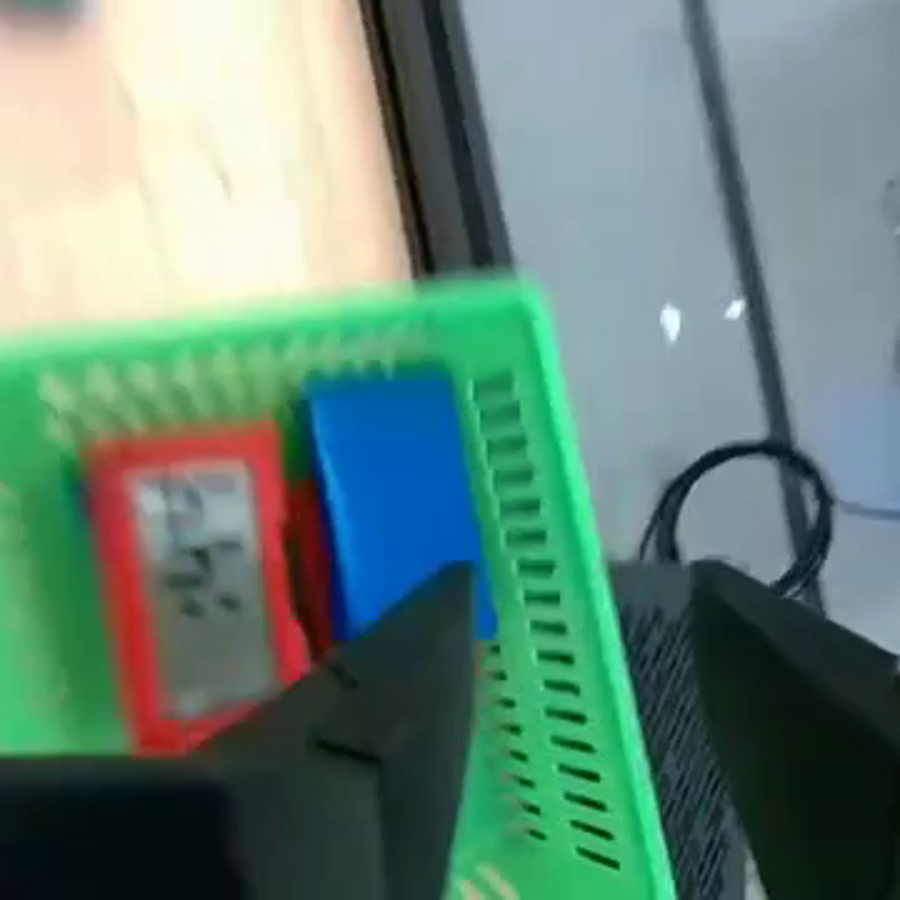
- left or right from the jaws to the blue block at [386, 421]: left
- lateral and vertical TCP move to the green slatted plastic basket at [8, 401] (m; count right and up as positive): [-0.09, 0.02]
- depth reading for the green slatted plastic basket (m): 0.13
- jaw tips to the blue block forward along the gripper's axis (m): 0.07
